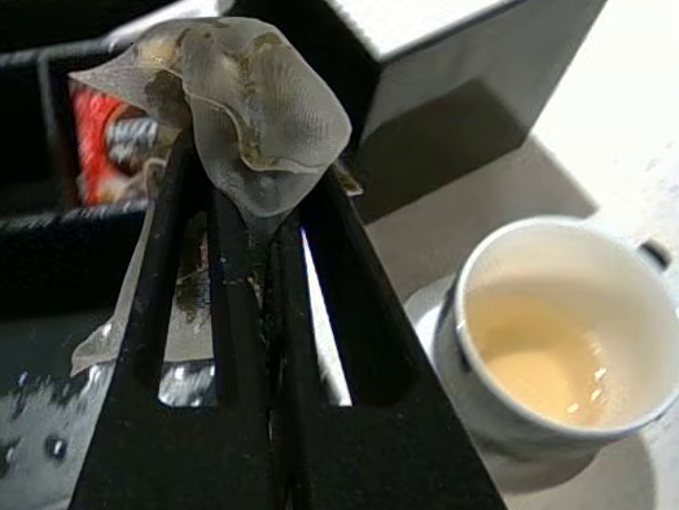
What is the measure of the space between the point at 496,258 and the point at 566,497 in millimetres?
128

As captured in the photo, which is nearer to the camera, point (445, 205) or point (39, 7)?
point (39, 7)

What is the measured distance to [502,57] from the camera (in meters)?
0.39

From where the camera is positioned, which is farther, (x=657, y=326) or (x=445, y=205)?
(x=445, y=205)

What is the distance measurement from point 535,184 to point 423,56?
0.18 metres

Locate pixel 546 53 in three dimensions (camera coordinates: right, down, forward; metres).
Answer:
(0.095, -0.096, 0.416)

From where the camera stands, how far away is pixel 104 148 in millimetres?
408

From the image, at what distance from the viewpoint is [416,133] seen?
1.348 feet

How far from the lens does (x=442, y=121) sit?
0.42 meters

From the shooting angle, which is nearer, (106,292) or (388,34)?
(388,34)

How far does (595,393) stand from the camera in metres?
0.40

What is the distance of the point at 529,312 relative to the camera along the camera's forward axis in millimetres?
401

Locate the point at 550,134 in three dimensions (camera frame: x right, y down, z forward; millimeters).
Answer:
(121, -72, 522)

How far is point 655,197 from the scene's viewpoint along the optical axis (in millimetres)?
511

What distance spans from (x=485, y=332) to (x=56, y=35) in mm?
253

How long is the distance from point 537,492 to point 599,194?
0.17 m

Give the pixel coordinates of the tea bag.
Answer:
(250, 113)

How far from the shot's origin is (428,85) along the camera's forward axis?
375 mm
